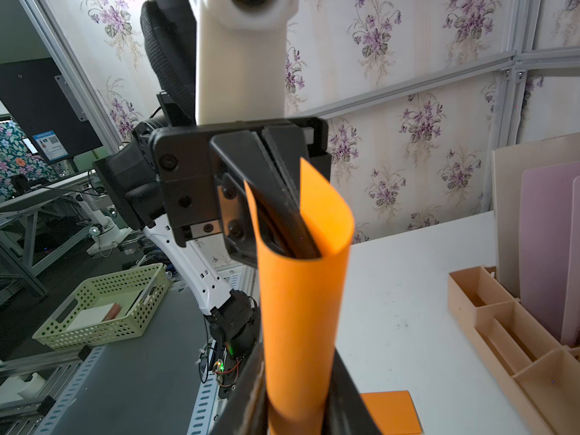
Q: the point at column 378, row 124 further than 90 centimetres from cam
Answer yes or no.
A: No
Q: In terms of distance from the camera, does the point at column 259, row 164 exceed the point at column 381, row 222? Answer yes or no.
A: No
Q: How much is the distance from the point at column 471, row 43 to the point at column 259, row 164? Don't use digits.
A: Seventy-seven centimetres
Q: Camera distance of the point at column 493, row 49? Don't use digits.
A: Sixty centimetres
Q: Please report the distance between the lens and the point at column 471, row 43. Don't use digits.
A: Fifty-nine centimetres
